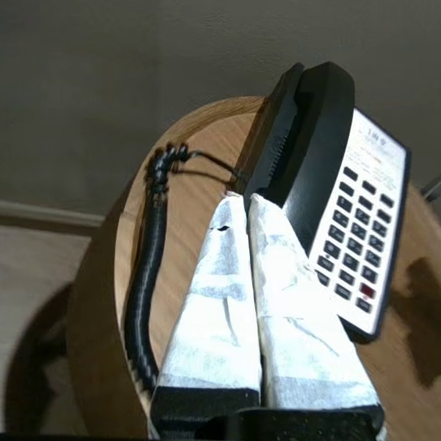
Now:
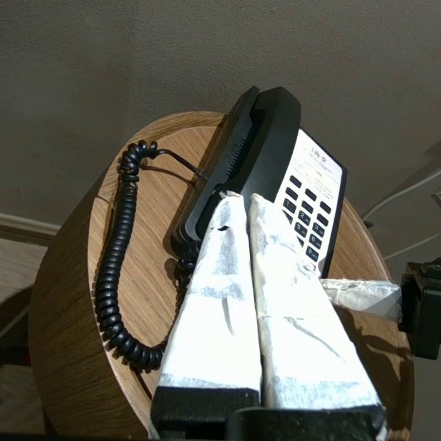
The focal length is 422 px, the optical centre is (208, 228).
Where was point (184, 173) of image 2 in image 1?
[221, 173]
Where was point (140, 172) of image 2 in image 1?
[171, 179]
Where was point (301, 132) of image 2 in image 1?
[356, 112]
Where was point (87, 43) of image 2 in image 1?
[110, 28]
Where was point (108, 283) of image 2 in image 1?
[137, 319]
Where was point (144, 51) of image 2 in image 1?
[172, 31]
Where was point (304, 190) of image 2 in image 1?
[360, 183]
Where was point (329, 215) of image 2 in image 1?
[392, 209]
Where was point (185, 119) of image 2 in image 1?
[220, 108]
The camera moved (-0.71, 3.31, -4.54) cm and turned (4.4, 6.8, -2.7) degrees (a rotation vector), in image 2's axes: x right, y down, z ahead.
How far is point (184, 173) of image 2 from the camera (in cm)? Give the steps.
Match in image 1: (221, 173)
Lens distortion: small
Without the rotation = (221, 173) rotated by (-4.4, -6.8, 2.7) degrees = (173, 205)
Parallax in y = 205 − 173 = 32 px
Pixels from centre = 205 − 228 = -23 px
Depth = (focal length × move down − pixels from centre × move ahead) / parallax = (422 × 3.31 − (-23) × (-4.54)) / 32 = (1396.82 − 104.42) / 32 = 1292.4 / 32 = 40.4 cm
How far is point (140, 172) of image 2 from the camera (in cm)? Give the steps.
Match in image 1: (171, 179)
Lens distortion: small
Without the rotation = (171, 179) rotated by (-4.4, -6.8, 2.7) degrees = (122, 208)
Parallax in y = 208 − 172 = 36 px
Pixels from centre = 208 − 228 = -20 px
Depth = (focal length × move down − pixels from centre × move ahead) / parallax = (422 × 3.31 − (-20) × (-4.54)) / 36 = (1396.82 − 90.8) / 36 = 1306.02 / 36 = 36.3 cm
